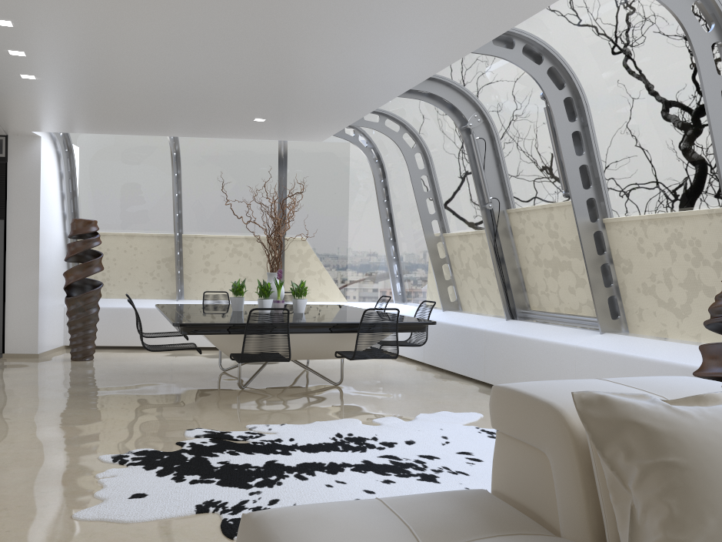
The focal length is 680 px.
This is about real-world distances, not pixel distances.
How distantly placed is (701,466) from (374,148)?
28.3 ft

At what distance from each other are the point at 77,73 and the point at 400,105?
3727 mm

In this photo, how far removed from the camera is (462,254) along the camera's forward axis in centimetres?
855

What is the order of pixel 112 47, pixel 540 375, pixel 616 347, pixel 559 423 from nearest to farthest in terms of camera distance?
pixel 559 423, pixel 112 47, pixel 616 347, pixel 540 375

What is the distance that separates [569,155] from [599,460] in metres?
4.40

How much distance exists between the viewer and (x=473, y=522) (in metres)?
2.08

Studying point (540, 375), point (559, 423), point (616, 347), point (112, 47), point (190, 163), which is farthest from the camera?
point (190, 163)

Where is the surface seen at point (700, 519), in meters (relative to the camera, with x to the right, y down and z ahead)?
(0.81, 0.59, 1.64)

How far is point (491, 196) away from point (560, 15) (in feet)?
7.77

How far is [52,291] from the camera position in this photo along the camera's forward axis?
30.8ft

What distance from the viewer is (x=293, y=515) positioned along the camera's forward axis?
6.81ft

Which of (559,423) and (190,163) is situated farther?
(190,163)

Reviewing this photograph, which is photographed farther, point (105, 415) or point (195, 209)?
point (195, 209)

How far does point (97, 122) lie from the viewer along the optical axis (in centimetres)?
791

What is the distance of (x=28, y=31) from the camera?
4.86m

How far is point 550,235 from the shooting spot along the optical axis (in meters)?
6.75

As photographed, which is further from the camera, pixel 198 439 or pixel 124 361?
pixel 124 361

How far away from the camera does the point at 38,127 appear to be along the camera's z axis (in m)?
8.29

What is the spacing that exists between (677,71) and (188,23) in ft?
11.4

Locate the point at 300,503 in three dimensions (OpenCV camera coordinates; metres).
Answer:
(-0.32, 1.22, 3.58)

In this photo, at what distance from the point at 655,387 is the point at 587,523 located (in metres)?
0.69

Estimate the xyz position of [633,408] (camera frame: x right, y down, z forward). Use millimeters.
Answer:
(730, 368, 1836)

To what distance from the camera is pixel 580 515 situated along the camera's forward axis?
1999 mm
